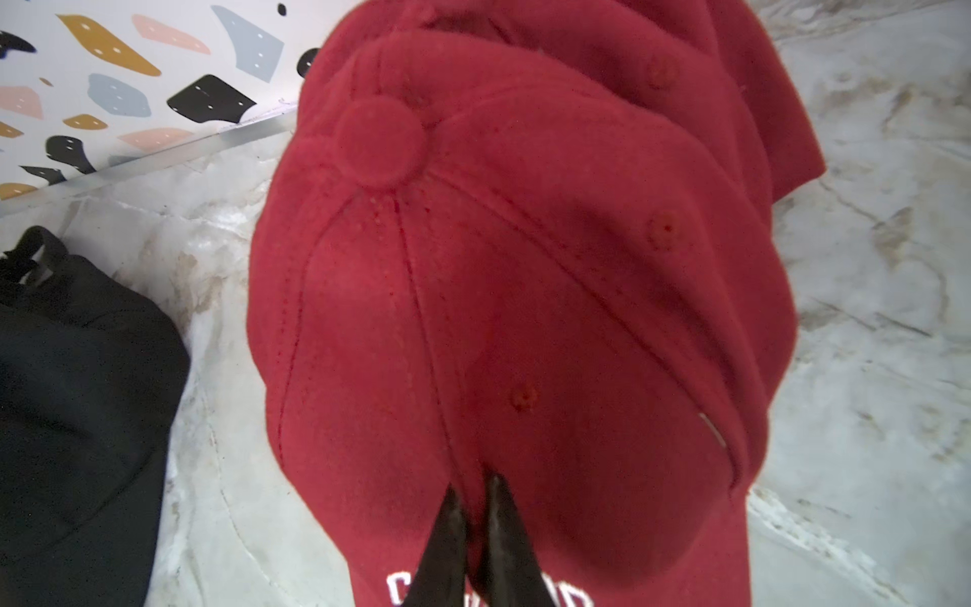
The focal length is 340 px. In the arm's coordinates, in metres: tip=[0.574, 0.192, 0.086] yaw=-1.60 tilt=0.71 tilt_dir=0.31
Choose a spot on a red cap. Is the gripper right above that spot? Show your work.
Red cap: pixel (541, 161)
Where the gripper would land: (518, 449)
Error right in the image ≈ 0.021 m
Error up in the image ≈ 0.078 m
Image right, in the arm's axes = (cos(yaw), sin(yaw)) = (cos(-1.60), sin(-1.60)) = (-0.029, -1.000)
Image up, in the arm's axes = (-sin(yaw), cos(yaw)) = (1.000, -0.029)
Move = error right * image right + error up * image up = 0.021 * (-0.029, -1.000) + 0.078 * (1.000, -0.029) = (0.077, -0.023) m
New position = tip + move = (0.574, 0.192) + (0.077, -0.023) = (0.651, 0.169) m
Length of the move = sqrt(0.077^2 + (-0.023)^2) = 0.080 m
Lined up (within 0.02 m)? 0.080 >= 0.02, so no
